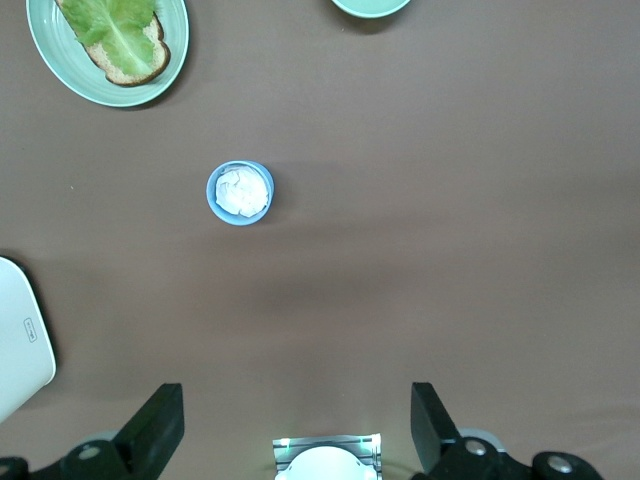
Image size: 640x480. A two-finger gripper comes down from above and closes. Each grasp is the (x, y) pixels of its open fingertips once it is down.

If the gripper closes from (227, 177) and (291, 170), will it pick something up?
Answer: No

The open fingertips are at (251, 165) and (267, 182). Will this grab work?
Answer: No

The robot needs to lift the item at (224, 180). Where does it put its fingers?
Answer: [[223, 161], [269, 212]]

